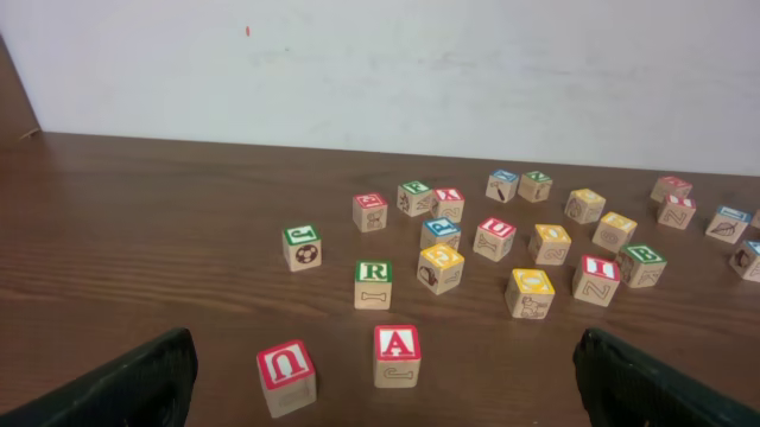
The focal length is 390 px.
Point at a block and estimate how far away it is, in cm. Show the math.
Position in the image: (286, 368)
Endpoints: (262, 386), (314, 369)
Apparent size = √((314 - 262)² + (386 - 369)²) = 55 px
Real size ≈ 3.2 cm
Distance = focal length × real size / apparent size = 390 × 3.2 / 55 = 22.7 cm
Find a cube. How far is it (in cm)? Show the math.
Position in the image: (302, 239)
Endpoints: (298, 226), (306, 268)
Apparent size = √((306 - 298)² + (268 - 226)²) = 43 px
Real size ≈ 4.0 cm
Distance = focal length × real size / apparent size = 390 × 4.0 / 43 = 36.3 cm
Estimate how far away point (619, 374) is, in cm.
7.5
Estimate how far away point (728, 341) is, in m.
0.321
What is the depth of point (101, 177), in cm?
49.5
